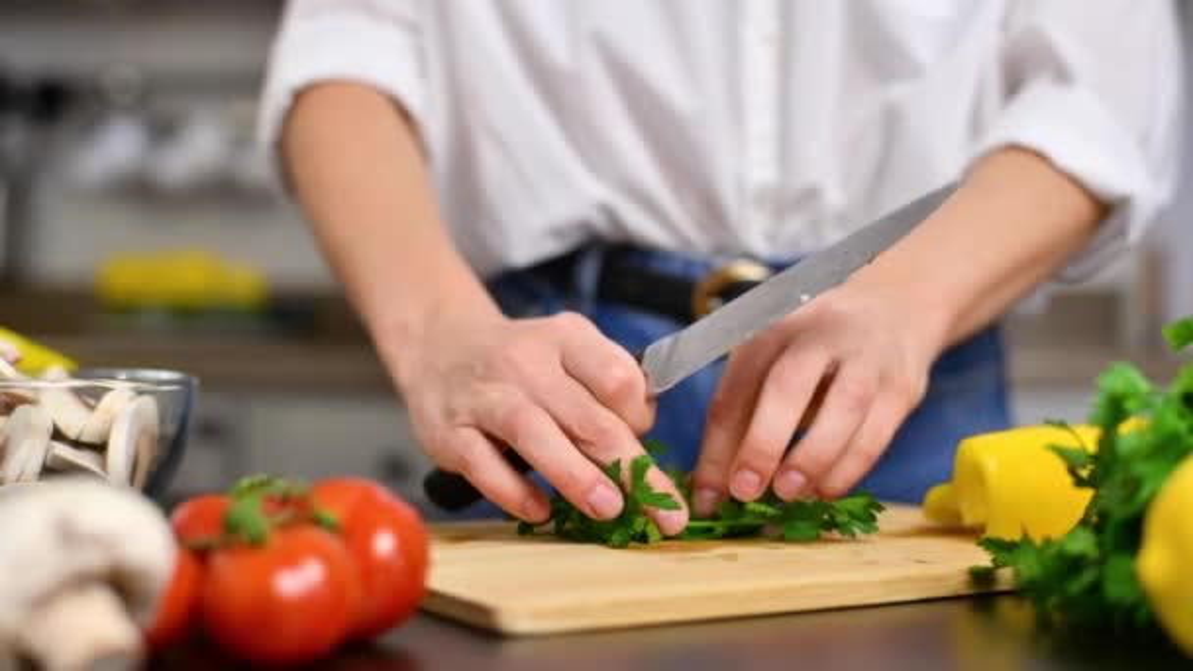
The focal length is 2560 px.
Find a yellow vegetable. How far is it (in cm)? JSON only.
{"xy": [1013, 485], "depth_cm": 118.2}
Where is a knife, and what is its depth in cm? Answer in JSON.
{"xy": [734, 320], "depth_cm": 119.8}
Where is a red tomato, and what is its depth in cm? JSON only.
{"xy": [377, 550], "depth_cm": 93.2}
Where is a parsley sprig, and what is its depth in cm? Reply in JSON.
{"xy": [711, 526], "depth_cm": 120.3}
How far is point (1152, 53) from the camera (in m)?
1.53
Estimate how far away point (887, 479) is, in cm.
146.3
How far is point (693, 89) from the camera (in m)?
1.52
